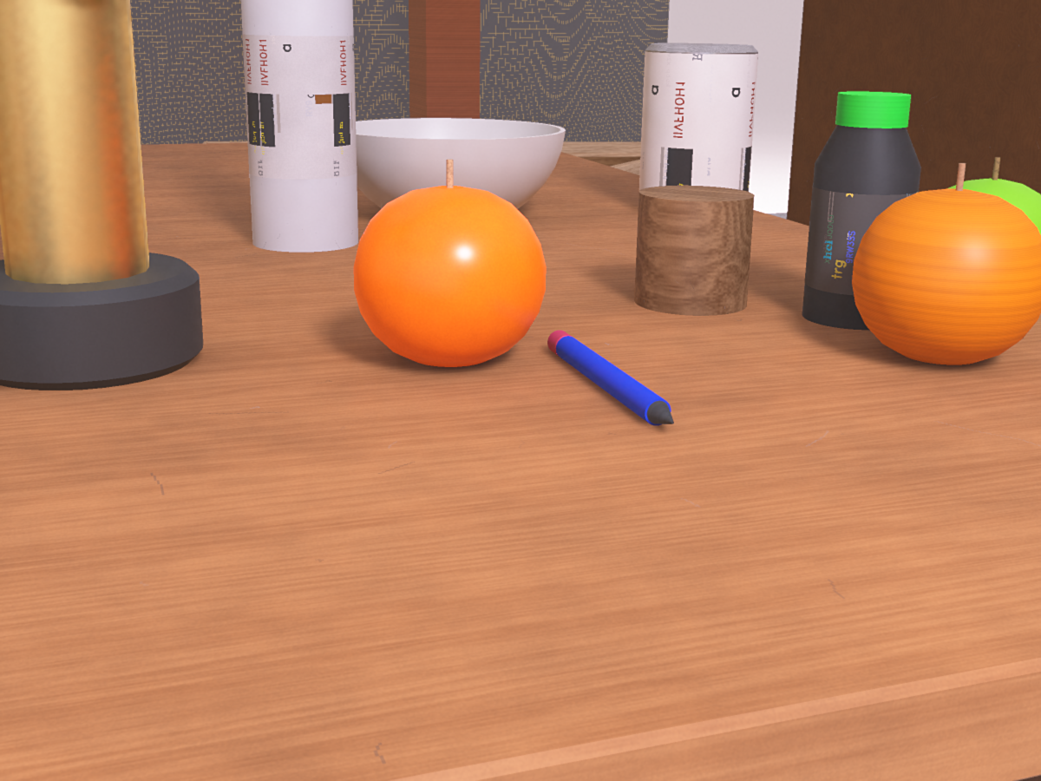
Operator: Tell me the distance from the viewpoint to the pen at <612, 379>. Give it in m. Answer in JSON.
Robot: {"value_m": 0.429}
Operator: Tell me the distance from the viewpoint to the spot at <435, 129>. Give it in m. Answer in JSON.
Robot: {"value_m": 0.856}
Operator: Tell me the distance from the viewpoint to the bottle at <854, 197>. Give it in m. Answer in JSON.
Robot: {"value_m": 0.518}
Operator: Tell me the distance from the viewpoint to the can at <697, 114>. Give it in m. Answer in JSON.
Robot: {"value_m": 0.790}
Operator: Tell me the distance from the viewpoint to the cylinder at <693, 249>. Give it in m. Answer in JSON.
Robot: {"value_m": 0.544}
